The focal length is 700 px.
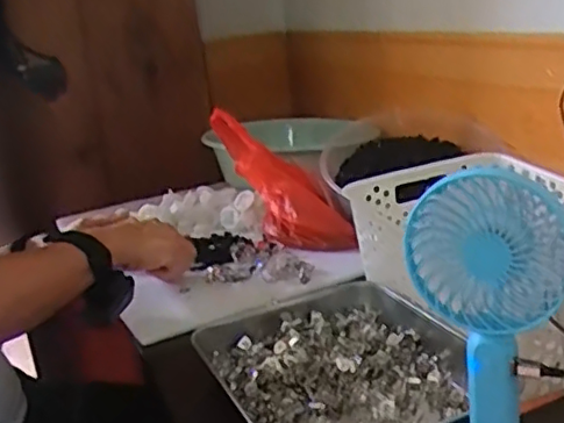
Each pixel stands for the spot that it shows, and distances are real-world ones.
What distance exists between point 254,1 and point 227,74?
0.29 m

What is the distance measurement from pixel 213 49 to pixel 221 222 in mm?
439

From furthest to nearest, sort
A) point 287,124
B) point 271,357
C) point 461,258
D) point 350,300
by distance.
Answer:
1. point 287,124
2. point 350,300
3. point 271,357
4. point 461,258

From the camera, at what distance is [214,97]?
132.4 centimetres

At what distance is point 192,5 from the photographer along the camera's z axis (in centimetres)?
144.2

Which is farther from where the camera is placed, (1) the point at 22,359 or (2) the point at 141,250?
(1) the point at 22,359

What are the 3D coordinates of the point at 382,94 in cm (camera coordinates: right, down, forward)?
(18.3, -21.4, 127.7)

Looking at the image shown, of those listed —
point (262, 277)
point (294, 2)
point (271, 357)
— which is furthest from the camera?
point (294, 2)

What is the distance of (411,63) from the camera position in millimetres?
1134

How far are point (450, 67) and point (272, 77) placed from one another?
532 millimetres

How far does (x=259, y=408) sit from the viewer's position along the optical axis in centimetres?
57.6

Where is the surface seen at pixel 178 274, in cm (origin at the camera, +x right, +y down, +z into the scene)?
(-12.2, 7.5, 83.8)

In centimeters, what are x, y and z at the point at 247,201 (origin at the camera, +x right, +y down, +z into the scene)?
(-5.0, -1.4, 101.4)

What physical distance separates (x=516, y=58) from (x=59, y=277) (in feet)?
2.00

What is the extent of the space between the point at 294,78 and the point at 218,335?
37.72 inches

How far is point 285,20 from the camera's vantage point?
1614 millimetres

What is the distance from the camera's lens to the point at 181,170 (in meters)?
1.42

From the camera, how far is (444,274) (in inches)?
17.52

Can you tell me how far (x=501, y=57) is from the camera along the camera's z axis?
0.90 m

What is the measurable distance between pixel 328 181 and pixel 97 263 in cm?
33.9

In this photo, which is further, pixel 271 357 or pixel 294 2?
pixel 294 2

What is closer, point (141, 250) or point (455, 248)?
point (455, 248)

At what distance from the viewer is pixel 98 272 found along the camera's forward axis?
74.0 cm
